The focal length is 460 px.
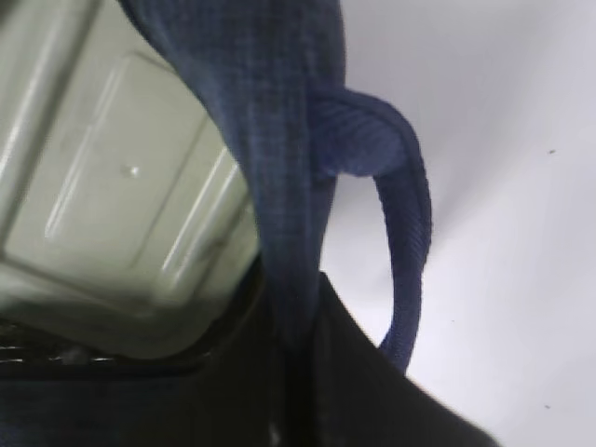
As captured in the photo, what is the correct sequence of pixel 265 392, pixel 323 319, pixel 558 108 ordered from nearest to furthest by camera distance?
1. pixel 265 392
2. pixel 323 319
3. pixel 558 108

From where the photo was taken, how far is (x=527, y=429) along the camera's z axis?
0.254 m

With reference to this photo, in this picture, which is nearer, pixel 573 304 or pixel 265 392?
pixel 265 392

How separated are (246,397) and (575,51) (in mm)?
246

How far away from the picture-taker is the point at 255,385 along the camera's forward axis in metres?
0.071

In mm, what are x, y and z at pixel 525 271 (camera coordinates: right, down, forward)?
(121, 35, 247)

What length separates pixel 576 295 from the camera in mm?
245

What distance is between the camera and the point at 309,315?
9.4 cm

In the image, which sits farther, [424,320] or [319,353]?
[424,320]

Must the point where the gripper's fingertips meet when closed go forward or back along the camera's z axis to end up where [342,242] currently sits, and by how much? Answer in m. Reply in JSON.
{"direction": "forward", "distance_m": 0.135}

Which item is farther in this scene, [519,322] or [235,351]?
[519,322]

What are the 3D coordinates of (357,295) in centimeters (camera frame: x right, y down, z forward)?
(3.2, 5.0, 25.8)

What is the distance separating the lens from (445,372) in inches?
10.12

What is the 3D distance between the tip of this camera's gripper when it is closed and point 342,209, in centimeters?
13.8

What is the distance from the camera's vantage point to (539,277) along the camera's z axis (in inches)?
9.68

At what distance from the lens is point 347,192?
254 mm

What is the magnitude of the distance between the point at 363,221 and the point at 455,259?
2.12 inches

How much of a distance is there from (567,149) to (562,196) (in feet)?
0.081

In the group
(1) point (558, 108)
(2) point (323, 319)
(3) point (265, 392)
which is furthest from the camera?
(1) point (558, 108)

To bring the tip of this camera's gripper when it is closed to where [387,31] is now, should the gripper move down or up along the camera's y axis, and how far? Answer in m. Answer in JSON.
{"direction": "up", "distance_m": 0.118}

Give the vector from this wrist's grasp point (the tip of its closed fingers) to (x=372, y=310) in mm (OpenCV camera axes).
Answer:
(42, 33, 137)

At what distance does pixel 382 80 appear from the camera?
9.71 inches

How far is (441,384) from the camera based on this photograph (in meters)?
0.258

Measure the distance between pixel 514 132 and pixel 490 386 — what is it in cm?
13.9

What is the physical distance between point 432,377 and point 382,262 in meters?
0.071

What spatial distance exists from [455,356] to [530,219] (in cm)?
8.5

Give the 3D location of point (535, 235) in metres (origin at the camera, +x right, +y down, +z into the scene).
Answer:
(0.124, 0.015, 0.244)
